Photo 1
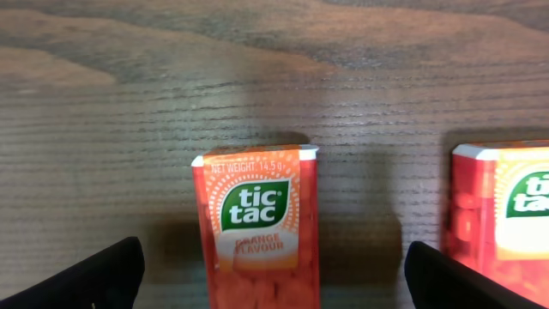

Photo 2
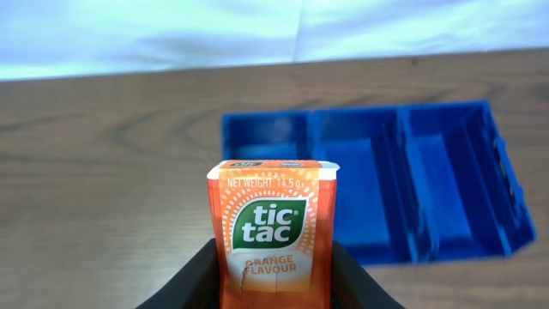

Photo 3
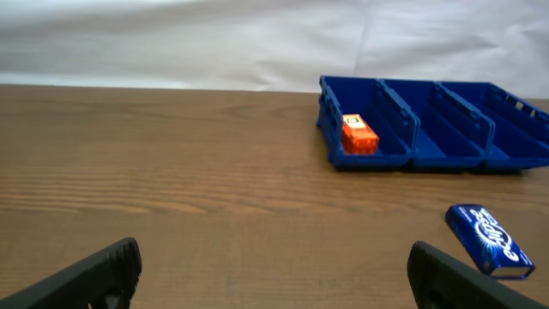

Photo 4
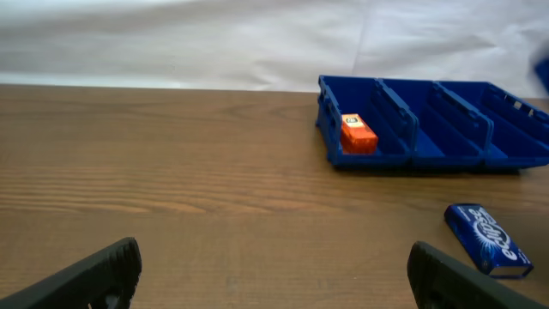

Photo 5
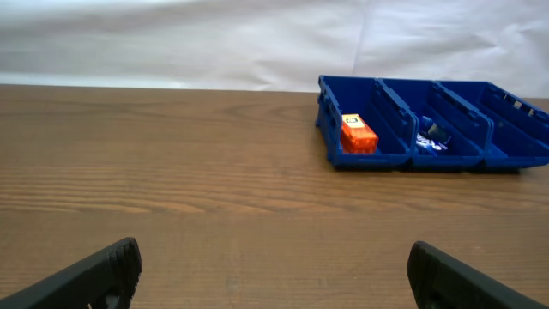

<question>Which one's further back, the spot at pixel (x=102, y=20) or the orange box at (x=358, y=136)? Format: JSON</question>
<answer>{"answer": "spot at pixel (x=102, y=20)"}</answer>
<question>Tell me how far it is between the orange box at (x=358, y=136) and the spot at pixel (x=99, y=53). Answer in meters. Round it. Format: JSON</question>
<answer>{"answer_m": 0.50}</answer>
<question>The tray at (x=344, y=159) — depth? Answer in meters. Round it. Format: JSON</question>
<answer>{"answer_m": 0.36}</answer>
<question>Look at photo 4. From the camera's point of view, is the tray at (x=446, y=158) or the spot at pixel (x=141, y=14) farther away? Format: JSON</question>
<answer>{"answer": "spot at pixel (x=141, y=14)"}</answer>
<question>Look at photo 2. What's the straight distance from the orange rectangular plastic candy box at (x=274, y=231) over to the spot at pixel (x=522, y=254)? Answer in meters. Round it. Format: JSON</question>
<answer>{"answer_m": 0.42}</answer>
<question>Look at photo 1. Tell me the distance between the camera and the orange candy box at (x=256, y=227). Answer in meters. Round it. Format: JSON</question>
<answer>{"answer_m": 0.09}</answer>
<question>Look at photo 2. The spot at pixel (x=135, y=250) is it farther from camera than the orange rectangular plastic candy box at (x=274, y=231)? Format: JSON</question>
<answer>{"answer": true}</answer>
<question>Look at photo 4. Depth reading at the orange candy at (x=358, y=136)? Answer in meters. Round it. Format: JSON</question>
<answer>{"answer_m": 0.38}</answer>
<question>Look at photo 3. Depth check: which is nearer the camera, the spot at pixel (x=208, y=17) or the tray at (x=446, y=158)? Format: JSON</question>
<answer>{"answer": "tray at (x=446, y=158)"}</answer>
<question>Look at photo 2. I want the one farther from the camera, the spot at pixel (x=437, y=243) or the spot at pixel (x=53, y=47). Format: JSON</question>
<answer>{"answer": "spot at pixel (x=53, y=47)"}</answer>
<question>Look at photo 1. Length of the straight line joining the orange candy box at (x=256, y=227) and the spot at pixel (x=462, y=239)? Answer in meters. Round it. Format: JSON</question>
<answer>{"answer_m": 0.07}</answer>
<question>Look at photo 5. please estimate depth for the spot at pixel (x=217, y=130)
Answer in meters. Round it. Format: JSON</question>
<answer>{"answer_m": 0.46}</answer>
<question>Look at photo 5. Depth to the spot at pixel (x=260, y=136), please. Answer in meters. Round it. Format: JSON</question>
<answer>{"answer_m": 0.45}</answer>
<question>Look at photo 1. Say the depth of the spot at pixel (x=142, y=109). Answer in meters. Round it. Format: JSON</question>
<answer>{"answer_m": 0.09}</answer>
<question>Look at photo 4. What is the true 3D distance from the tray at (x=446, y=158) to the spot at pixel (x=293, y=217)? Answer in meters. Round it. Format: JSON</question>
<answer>{"answer_m": 0.23}</answer>
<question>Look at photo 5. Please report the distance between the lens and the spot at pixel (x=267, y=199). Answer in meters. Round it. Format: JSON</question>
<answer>{"answer_m": 0.34}</answer>
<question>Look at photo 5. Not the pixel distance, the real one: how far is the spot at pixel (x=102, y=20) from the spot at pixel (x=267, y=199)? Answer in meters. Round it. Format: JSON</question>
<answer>{"answer_m": 0.45}</answer>
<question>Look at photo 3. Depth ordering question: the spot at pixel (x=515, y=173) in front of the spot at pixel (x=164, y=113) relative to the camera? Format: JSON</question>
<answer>{"answer": true}</answer>
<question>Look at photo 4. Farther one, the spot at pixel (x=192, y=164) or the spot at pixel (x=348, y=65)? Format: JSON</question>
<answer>{"answer": "spot at pixel (x=348, y=65)"}</answer>
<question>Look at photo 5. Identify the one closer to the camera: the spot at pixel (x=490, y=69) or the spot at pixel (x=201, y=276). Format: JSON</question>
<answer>{"answer": "spot at pixel (x=201, y=276)"}</answer>
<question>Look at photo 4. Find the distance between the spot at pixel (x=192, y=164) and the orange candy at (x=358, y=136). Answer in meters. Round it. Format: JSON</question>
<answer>{"answer_m": 0.23}</answer>
